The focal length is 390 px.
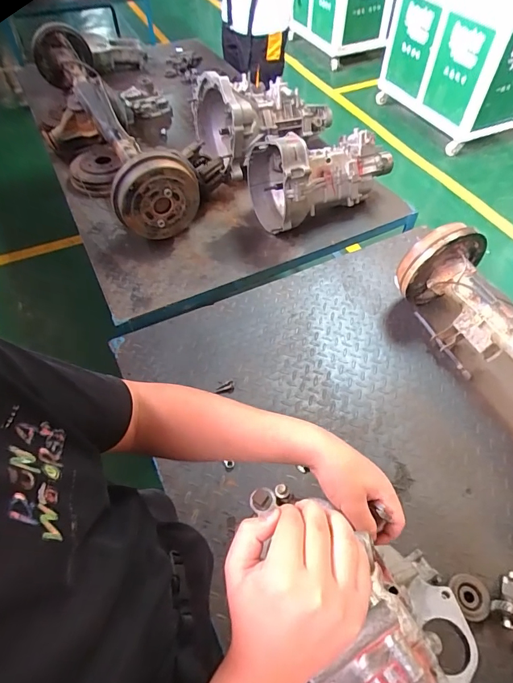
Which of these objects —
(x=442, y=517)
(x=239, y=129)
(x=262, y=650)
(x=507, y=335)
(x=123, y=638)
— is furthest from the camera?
(x=239, y=129)

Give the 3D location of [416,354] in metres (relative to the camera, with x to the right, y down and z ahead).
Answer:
(0.426, 0.034, 1.051)

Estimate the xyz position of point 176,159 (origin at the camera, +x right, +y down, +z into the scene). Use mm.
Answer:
(-231, -527, 1136)

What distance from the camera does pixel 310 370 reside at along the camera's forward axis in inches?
39.73

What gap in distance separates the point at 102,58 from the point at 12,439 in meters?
2.370

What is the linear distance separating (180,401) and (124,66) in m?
2.202

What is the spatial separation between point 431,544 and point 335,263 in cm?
79.1

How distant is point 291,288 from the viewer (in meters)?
1.160

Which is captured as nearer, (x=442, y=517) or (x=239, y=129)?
(x=442, y=517)

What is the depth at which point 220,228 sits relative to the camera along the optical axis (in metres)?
1.323

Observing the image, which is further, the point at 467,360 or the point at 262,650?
the point at 467,360

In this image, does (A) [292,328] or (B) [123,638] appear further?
(A) [292,328]

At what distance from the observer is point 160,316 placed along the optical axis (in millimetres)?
1127

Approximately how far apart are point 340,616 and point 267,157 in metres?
1.245

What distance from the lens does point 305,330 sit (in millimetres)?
1085

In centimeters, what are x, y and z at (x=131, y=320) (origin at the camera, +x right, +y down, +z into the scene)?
(-34.9, -5.9, 109.3)

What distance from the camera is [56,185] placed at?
7.807 feet

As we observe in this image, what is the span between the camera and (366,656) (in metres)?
0.320

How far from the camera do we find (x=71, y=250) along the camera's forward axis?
2.110 metres

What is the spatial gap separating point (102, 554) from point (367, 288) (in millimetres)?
997

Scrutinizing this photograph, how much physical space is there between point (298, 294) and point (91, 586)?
3.043 feet

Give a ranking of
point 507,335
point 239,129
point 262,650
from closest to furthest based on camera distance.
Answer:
point 262,650 < point 507,335 < point 239,129

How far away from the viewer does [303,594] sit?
0.262m
